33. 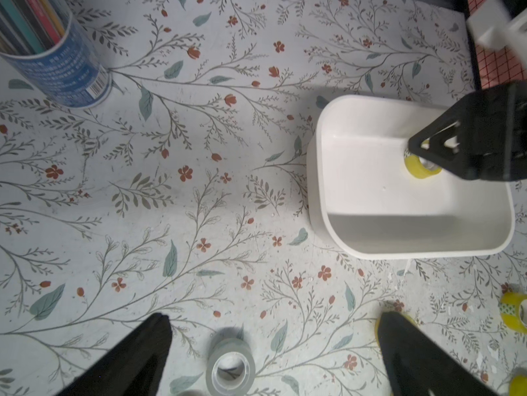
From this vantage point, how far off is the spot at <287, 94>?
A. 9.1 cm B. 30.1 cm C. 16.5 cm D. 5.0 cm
B
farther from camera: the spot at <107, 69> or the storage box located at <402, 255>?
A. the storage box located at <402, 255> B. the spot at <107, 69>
B
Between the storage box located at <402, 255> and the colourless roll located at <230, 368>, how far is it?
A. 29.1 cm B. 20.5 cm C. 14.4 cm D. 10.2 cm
B
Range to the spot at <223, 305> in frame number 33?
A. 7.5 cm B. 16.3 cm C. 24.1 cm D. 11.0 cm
C
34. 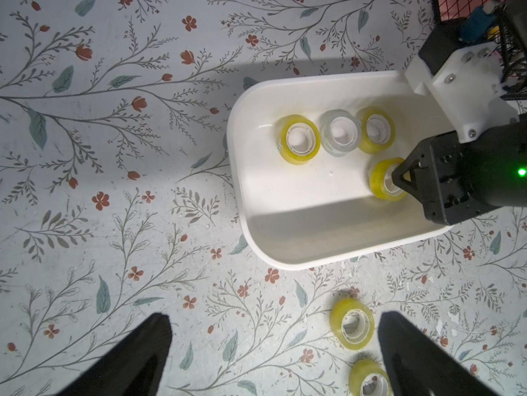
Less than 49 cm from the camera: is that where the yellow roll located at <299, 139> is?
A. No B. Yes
B
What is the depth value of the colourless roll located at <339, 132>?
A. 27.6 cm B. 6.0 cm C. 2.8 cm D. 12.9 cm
A
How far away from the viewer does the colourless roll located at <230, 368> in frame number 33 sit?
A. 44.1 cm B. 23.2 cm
B
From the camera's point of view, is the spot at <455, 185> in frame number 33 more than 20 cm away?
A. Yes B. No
A
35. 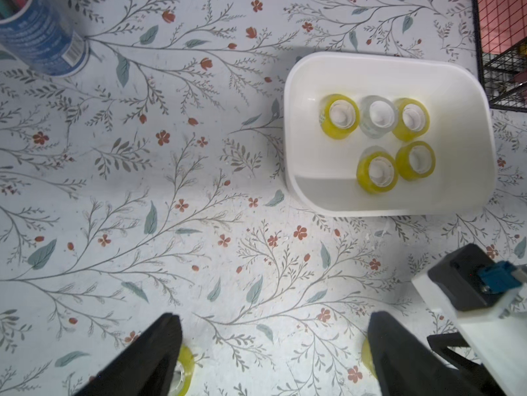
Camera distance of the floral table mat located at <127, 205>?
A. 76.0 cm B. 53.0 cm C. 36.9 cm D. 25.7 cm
D
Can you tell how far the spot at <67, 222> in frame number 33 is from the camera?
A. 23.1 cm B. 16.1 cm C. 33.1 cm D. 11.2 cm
A
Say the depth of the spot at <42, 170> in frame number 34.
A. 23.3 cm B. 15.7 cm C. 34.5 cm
A
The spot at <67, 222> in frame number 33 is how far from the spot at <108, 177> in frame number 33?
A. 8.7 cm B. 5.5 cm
B
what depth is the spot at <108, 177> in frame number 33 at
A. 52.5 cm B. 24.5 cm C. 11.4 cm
B
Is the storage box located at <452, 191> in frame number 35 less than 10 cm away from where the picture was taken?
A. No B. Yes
A
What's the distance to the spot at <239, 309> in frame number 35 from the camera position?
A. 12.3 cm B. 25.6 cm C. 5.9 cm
B
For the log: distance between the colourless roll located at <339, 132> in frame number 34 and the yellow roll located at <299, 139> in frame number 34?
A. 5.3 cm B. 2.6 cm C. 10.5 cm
A
